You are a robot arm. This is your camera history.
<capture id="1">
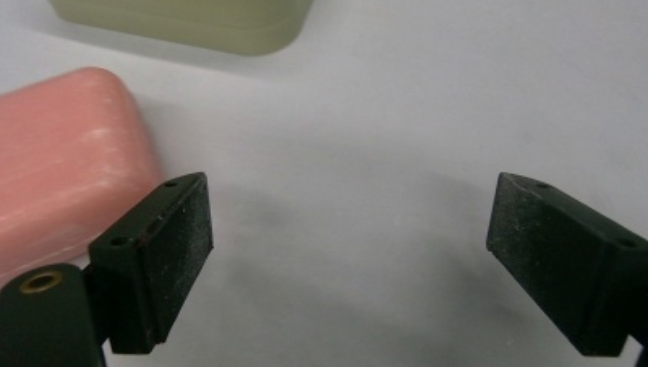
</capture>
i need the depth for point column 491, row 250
10.7 cm
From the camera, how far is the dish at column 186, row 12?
13.7 cm
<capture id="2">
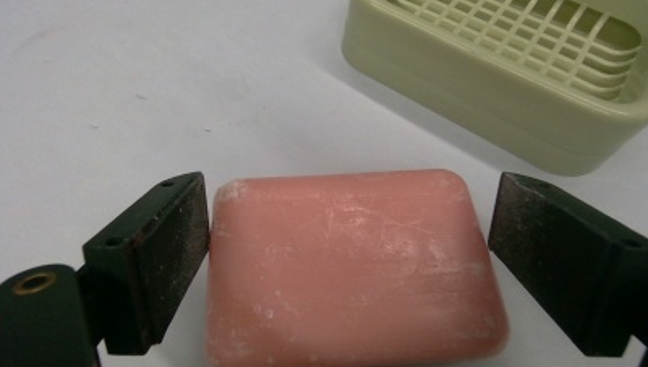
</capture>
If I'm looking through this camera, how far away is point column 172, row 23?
17.5 cm
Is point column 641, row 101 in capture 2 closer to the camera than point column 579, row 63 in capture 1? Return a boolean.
True
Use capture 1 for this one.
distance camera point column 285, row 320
10.3 cm
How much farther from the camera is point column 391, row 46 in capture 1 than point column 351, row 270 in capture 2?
6.2 cm
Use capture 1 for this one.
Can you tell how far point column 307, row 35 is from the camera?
15.5 cm
